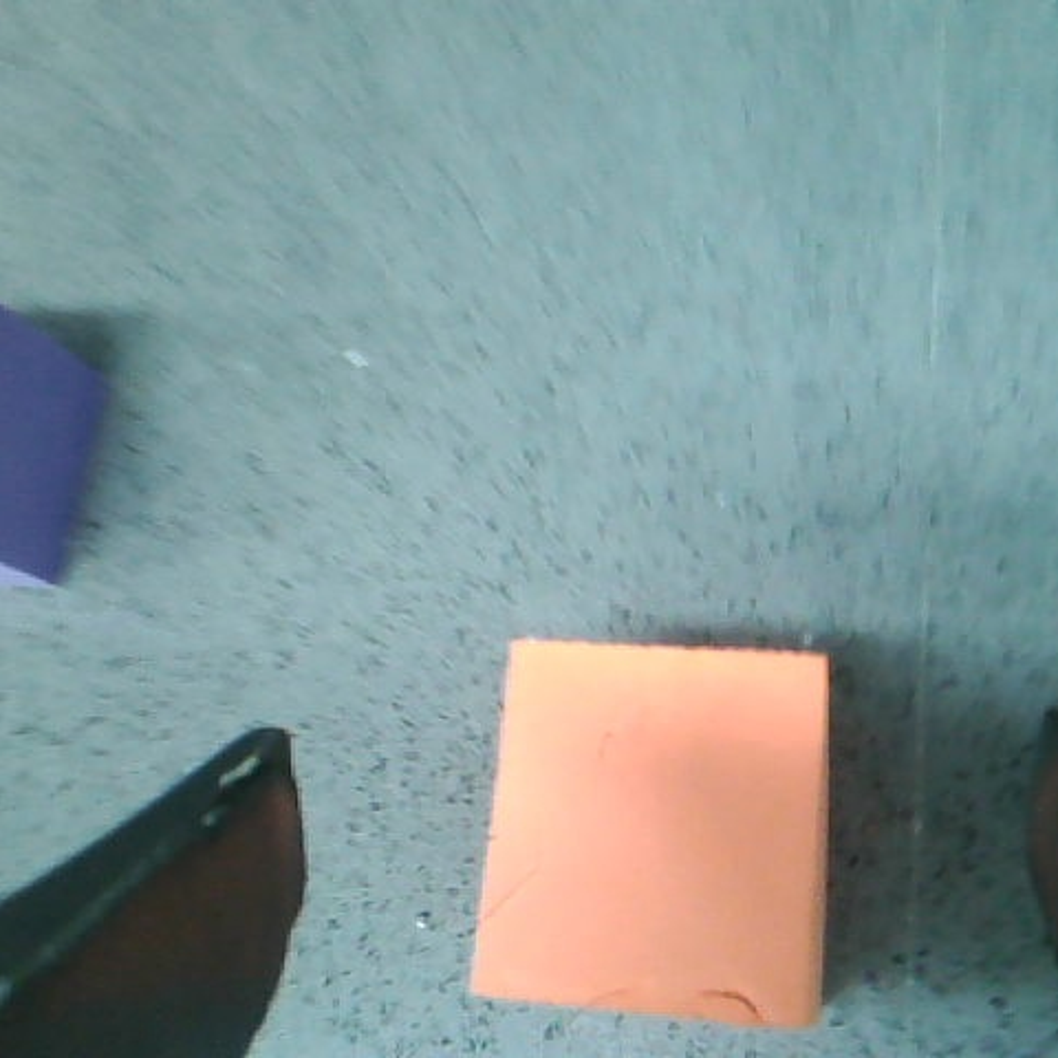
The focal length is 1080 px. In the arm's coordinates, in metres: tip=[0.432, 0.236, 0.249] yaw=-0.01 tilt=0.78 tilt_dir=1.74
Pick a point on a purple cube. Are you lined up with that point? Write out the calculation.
Purple cube: pixel (34, 402)
Spot straight below the gripper: (766, 862)
Offset right in the image ~ -0.177 m
Offset up in the image ~ 0.117 m
Image right, in the arm's axes = (cos(yaw), sin(yaw)) = (cos(-0.01), sin(-0.01)) = (1.000, -0.010)
Image up, in the arm's axes = (-sin(yaw), cos(yaw)) = (0.010, 1.000)
Move = offset right * image right + offset up * image up = -0.177 * (1.000, -0.010) + 0.117 * (0.010, 1.000) = (-0.176, 0.119) m
New position = tip + move = (0.432, 0.236) + (-0.176, 0.119) = (0.256, 0.355) m
Distance to move = sqrt((-0.176)**2 + 0.119**2) = 0.212 m
Lined up (within 0.02 m)? 0.212 >= 0.02, so no
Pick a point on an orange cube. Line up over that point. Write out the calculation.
Orange cube: pixel (655, 880)
Spot straight below the gripper: (766, 862)
Offset right in the image ~ -0.019 m
Offset up in the image ~ -0.002 m
Image right, in the arm's axes = (cos(yaw), sin(yaw)) = (cos(-0.01), sin(-0.01)) = (1.000, -0.010)
Image up, in the arm's axes = (-sin(yaw), cos(yaw)) = (0.010, 1.000)
Move = offset right * image right + offset up * image up = -0.019 * (1.000, -0.010) + (-0.002) * (0.010, 1.000) = (-0.019, -0.002) m
New position = tip + move = (0.432, 0.236) + (-0.019, -0.002) = (0.413, 0.234) m
Distance to move = sqrt((-0.019)**2 + (-0.002)**2) = 0.019 m
Lined up before moving (within 0.02 m)? 0.019 < 0.02, so yes
